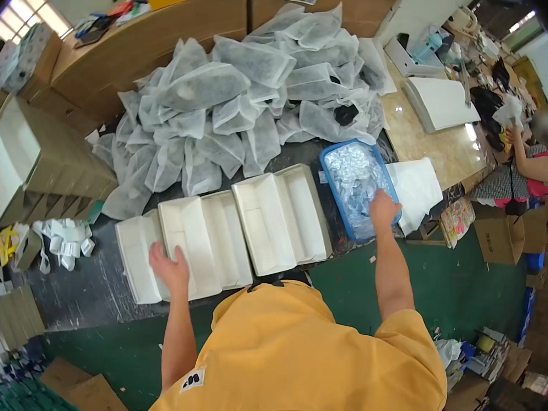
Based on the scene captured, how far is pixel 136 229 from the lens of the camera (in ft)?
2.250

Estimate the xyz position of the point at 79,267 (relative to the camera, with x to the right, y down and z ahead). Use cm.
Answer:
(-92.6, 28.2, 69.2)

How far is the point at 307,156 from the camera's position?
78.6 cm

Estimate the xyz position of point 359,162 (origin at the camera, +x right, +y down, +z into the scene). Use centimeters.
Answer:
(28.8, -14.5, 68.2)

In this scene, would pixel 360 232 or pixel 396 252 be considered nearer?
pixel 396 252

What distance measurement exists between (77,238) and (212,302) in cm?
72.6

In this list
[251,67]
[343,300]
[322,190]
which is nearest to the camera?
[251,67]

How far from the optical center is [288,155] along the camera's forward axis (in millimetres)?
798

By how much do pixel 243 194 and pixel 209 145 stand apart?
197mm

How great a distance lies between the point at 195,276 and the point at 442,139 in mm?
1288

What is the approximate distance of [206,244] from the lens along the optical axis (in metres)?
0.654

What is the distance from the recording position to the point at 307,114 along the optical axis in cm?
72.7

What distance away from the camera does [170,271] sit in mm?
494

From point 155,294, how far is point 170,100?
2.220 ft

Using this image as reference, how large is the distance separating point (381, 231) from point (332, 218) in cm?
24.7

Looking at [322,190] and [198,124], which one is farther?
[322,190]

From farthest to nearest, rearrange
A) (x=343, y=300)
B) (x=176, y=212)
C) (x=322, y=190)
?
(x=343, y=300) > (x=322, y=190) > (x=176, y=212)

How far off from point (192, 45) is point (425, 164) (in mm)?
1006

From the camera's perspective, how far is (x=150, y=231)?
2.243 ft

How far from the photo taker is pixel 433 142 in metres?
0.831

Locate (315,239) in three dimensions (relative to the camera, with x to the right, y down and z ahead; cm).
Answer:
(14.8, 12.1, 76.2)

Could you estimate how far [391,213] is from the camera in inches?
22.99

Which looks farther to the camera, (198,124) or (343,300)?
(343,300)
